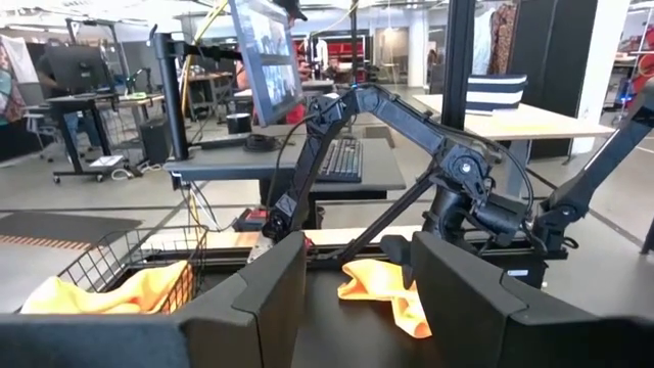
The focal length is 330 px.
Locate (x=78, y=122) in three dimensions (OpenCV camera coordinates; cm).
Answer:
(-305.6, -79.0, 397.6)

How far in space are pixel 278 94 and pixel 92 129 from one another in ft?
13.723

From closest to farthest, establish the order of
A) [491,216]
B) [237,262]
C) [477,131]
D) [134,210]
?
[491,216], [237,262], [477,131], [134,210]

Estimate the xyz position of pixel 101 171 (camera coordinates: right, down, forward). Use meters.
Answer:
(-2.736, -0.192, 3.932)

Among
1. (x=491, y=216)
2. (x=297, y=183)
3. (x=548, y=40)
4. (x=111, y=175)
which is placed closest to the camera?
(x=491, y=216)

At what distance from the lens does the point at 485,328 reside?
0.065 meters

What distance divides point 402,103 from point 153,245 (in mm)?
712

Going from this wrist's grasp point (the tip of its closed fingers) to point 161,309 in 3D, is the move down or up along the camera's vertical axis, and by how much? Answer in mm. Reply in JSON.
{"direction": "down", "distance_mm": 164}

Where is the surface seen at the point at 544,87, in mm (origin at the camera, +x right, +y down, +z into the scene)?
(2341, -1091, 3584)

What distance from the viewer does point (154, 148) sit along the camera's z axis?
13.944 ft

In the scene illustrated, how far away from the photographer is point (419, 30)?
4.952 metres

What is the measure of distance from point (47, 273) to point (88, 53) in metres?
2.604

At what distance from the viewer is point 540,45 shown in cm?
359.1

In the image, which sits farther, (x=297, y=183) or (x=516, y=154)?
(x=516, y=154)

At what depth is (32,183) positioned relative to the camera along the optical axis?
385.6cm

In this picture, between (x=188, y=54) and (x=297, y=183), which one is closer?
(x=297, y=183)

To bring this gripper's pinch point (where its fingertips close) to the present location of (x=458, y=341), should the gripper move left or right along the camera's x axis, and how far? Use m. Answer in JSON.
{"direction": "right", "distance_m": 0.020}

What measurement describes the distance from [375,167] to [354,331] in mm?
726

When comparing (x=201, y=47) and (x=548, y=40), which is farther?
(x=548, y=40)

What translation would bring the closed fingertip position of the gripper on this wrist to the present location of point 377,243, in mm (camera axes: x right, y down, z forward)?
(108, 121, 710)

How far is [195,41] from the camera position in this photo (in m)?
1.052

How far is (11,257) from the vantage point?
2.445 m

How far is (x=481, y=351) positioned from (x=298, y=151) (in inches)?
43.19

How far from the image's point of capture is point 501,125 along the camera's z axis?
2041mm

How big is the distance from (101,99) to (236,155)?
367.5 cm

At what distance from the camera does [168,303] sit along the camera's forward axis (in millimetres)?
518

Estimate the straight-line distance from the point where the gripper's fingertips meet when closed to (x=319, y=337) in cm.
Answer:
52.2
